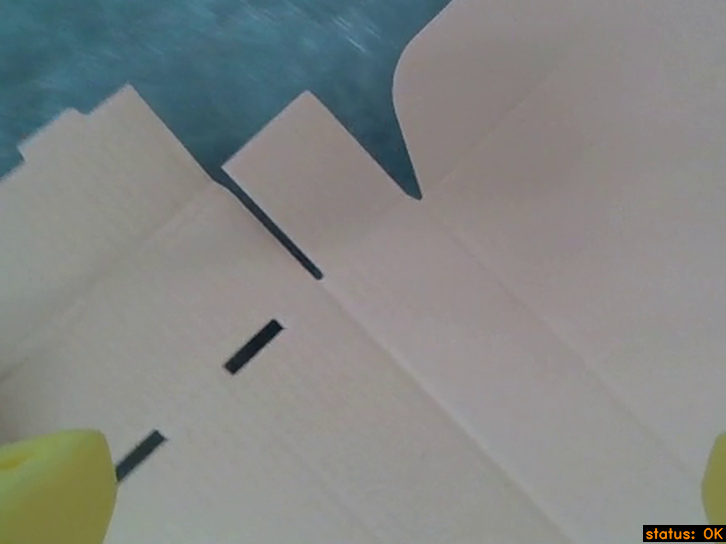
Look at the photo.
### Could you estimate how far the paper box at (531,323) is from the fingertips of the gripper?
0.12 m

